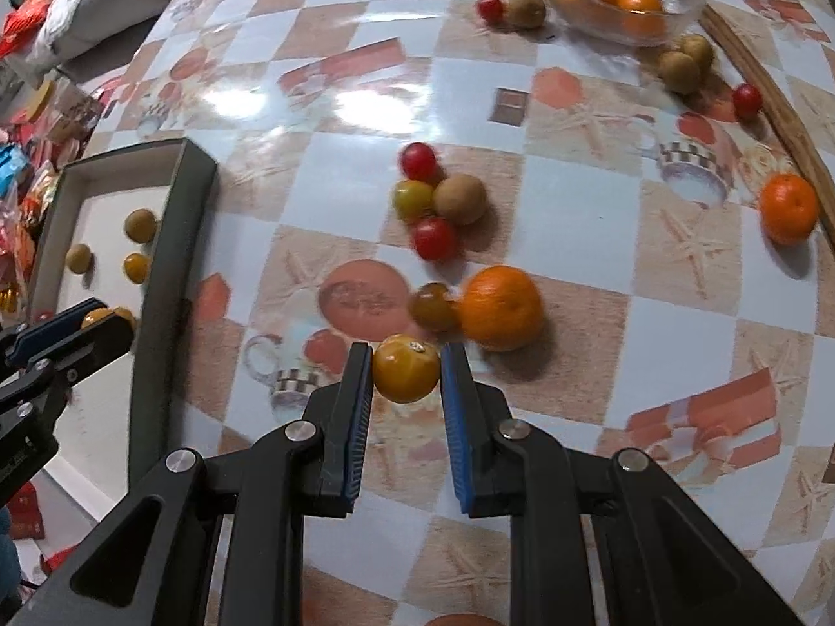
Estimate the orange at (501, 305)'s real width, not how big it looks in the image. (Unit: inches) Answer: 1.4 inches
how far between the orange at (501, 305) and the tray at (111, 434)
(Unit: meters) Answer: 0.299 meters
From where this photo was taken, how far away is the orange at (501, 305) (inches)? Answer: 6.2 inches
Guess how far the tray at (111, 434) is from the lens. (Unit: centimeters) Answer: 22.2 centimeters
